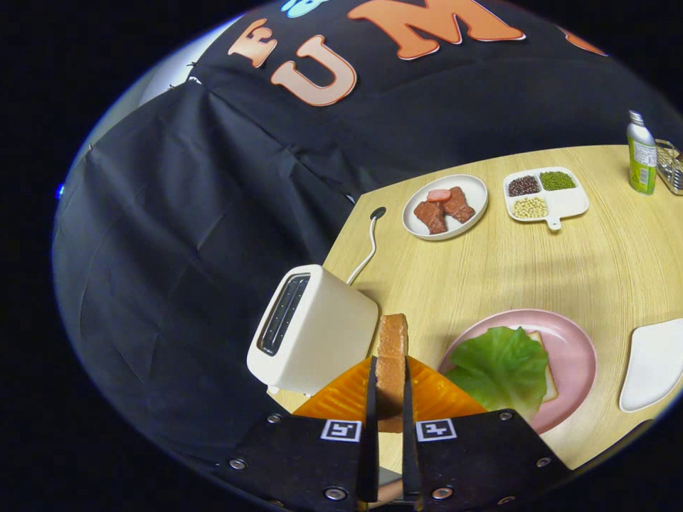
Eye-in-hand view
### Guess how far the pink plate at 576,355 is from the lens.
5.4in

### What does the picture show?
A gripper holds a piece of bread over a wooden table with a toaster, plates of food and a bottle, in front of a dark cloth backdrop.

### Which of these two is further from the camera: the spot at pixel 410,262, the toaster at 313,331?
The spot at pixel 410,262

### Pick the nearer of the spot at pixel 533,376 and the bread slice at 391,355.
The bread slice at 391,355

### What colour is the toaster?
The toaster is white.

### What's the as-the-crow-flies distance from the toaster at 313,331 to the spot at pixel 486,290?
10.6in

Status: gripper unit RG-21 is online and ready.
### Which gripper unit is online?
The gripper unit online is RG-21.

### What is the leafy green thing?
A lettuce leaf

